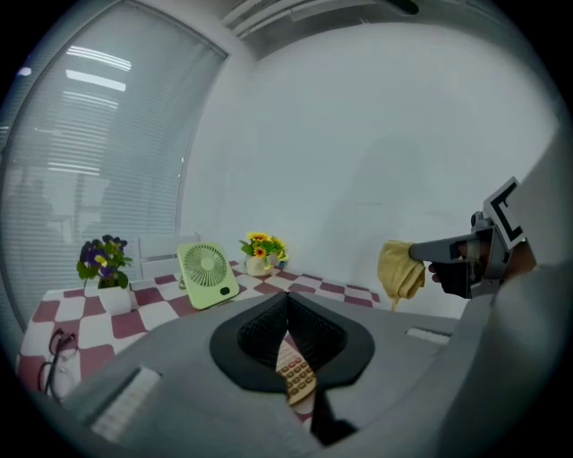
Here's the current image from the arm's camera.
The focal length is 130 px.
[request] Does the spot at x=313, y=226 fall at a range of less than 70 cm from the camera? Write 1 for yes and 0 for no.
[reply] 1
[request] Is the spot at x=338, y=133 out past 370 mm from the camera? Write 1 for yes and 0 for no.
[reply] 1
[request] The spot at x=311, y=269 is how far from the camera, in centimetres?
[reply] It's about 54.3 cm away.
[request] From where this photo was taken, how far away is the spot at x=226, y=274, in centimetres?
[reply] The depth is 33.3 cm.
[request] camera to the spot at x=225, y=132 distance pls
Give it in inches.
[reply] Somewhere near 31.3 in.
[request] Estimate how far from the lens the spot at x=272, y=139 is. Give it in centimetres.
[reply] The camera is 66.0 cm from the spot at x=272, y=139.
